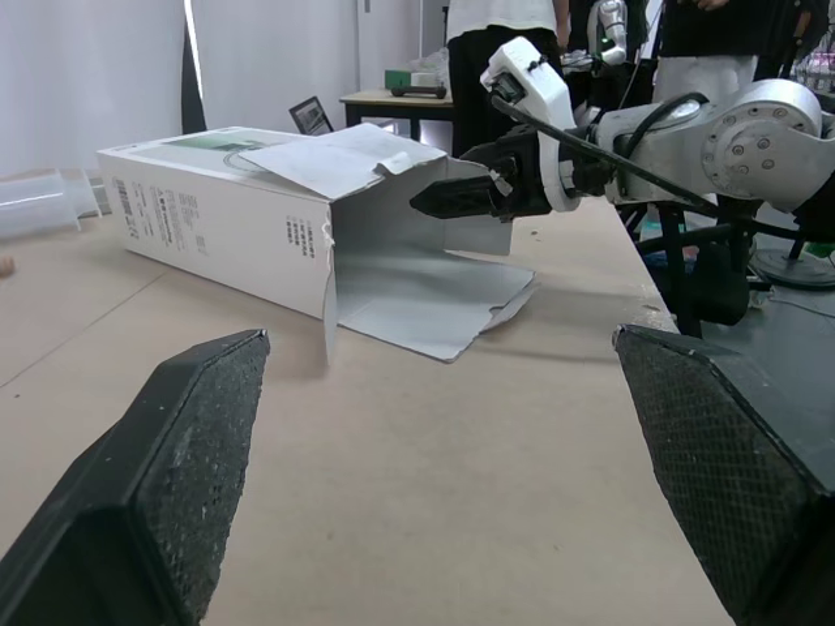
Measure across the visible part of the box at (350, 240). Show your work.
True size ≈ 33.1 cm
Opposite edges: (121, 230), (508, 247)
Apparent size = √((508 − 121)² + (247 − 230)²) = 387 px
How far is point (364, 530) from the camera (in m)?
0.203
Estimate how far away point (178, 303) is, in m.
0.370
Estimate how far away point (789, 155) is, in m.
0.275
